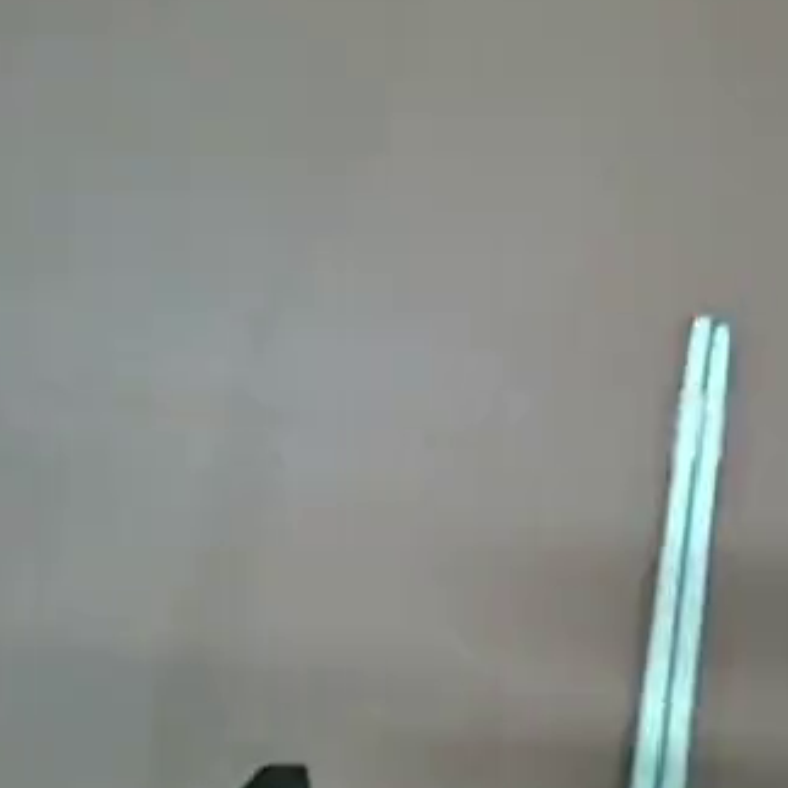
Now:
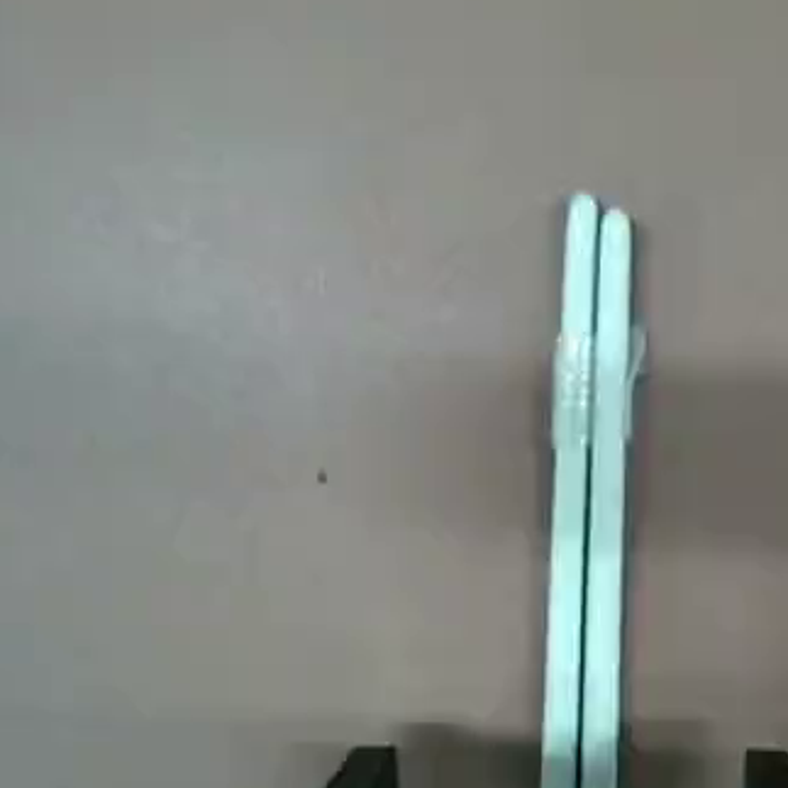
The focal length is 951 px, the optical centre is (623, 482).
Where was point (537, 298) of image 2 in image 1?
[660, 385]
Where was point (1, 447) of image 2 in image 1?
[322, 448]
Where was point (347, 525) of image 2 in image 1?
[530, 513]
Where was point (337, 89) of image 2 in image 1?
[553, 254]
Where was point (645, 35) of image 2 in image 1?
[735, 239]
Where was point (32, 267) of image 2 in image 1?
[357, 341]
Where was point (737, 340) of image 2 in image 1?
[778, 419]
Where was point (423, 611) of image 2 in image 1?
[572, 571]
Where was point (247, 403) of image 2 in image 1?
[477, 433]
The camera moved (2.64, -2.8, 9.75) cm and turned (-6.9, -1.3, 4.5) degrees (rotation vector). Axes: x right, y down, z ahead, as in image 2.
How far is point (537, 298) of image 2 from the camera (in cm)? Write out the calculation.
Same point in image 1: (660, 385)
Lens distortion: small
Corrected for the turn = (660, 385) rotated by (6.9, 1.3, -4.5) degrees = (670, 264)
Shift in x = 670 - 537 = 133 px
Pixels from centre = 670 - 623 = 47 px
Depth = (focal length * move right - pixels from centre * move ahead) / shift = (951 * 2.64 - 47 * 9.75) / 133 = (2510.64 - 458.25) / 133 = 2052.39 / 133 = 15.4 cm
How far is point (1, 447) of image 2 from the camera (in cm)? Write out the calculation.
Same point in image 1: (322, 448)
Lens distortion: too large to triangulate
Depth ≈ 15.6 cm
